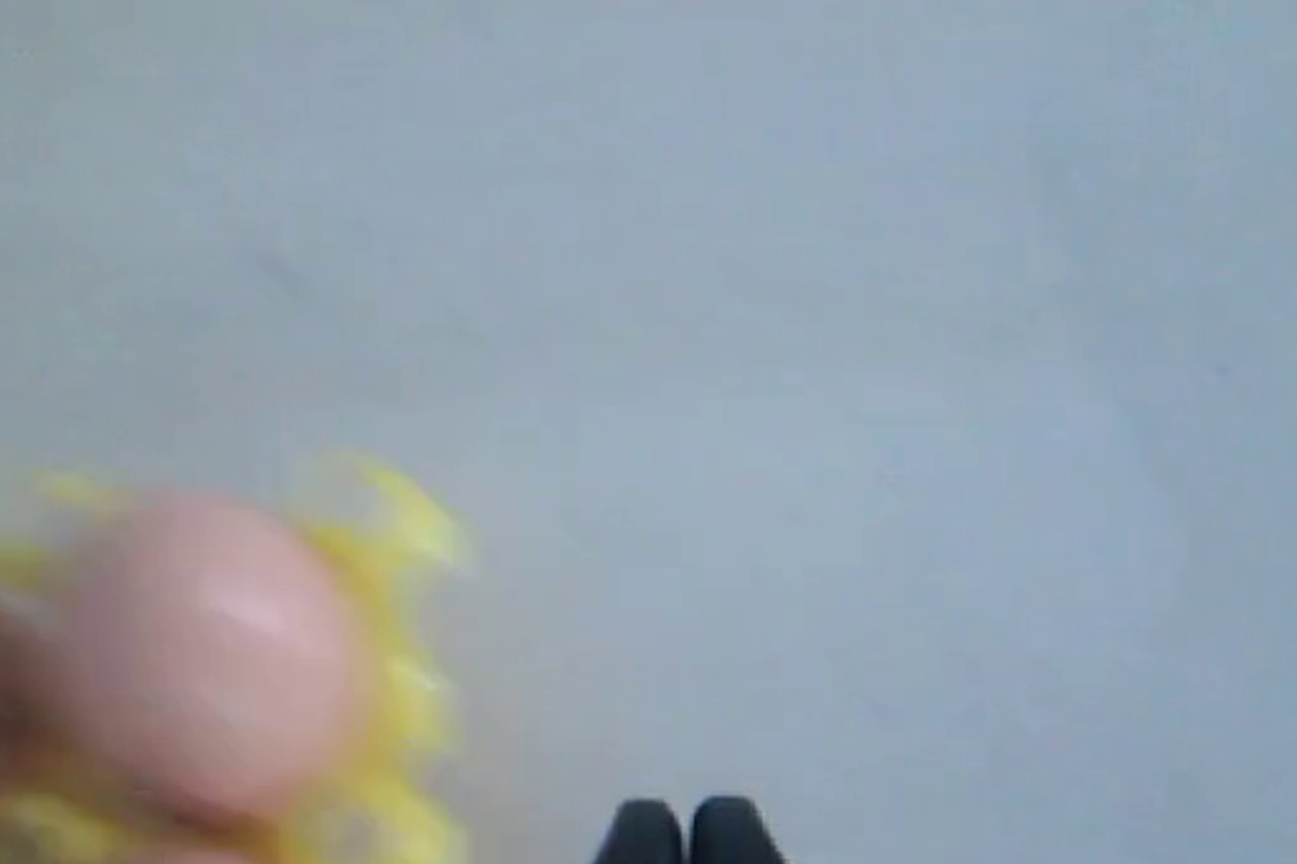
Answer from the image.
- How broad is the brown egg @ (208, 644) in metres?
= 0.044
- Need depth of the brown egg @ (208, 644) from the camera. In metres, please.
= 0.167
